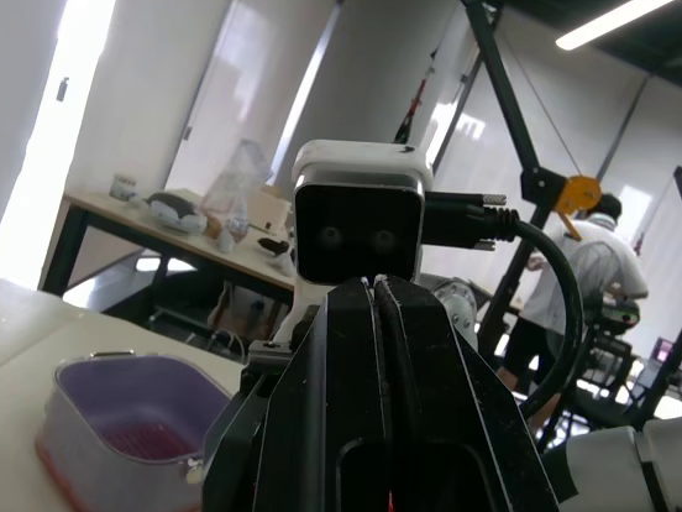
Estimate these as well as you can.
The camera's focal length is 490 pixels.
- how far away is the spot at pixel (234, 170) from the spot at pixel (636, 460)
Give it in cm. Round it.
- About 133 cm apart.
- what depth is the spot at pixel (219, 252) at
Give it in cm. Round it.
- About 132 cm from the camera.
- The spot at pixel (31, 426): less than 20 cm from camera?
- Nope.
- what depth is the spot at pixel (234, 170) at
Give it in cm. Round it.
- Its depth is about 148 cm.
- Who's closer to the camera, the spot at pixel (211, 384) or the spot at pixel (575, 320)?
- The spot at pixel (575, 320) is closest.
